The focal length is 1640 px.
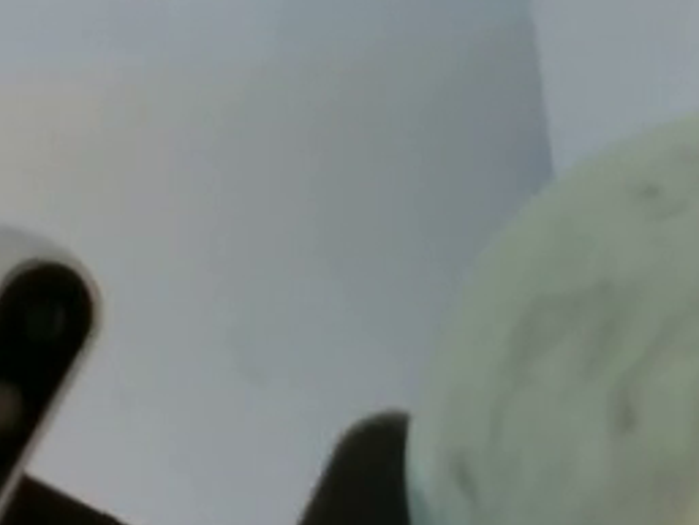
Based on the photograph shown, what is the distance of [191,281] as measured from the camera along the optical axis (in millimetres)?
1098

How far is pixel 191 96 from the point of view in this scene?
1110 mm

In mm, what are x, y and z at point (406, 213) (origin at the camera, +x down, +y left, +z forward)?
(-34, -40, 1144)

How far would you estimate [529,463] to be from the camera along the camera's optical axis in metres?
0.125

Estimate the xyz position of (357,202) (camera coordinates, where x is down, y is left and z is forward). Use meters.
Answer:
(-0.041, -0.006, 1.132)

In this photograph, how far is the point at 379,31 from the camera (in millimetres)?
1123

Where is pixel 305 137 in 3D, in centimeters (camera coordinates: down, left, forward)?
(-8.5, 3.0, 112.4)

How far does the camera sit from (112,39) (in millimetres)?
1037

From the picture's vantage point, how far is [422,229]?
1.148 meters

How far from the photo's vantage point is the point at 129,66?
3.604ft

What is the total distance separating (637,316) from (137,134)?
3.254ft

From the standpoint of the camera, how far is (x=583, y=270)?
134mm

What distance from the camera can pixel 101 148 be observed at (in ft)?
3.574
